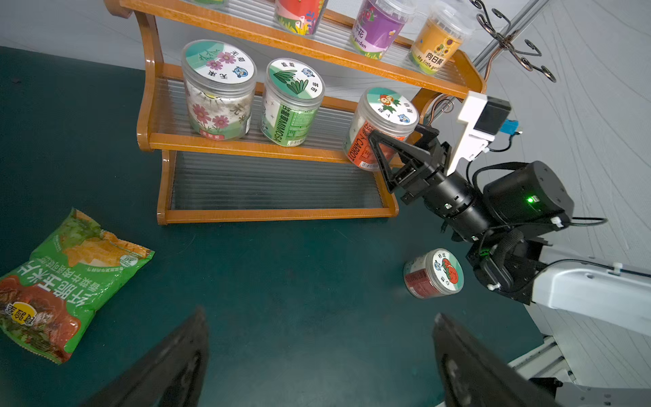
Relative to the jaws, the side-to-side position of the red-lidded jar at <433, 274> is 8.6 in right.
The planar move that aligns the end effector with the seed container at <384, 123> is 3.2 in right and 1.3 in up.
Laterally, the green snack packet at <70, 282> lies away from the gripper tips by 12.3 in left.
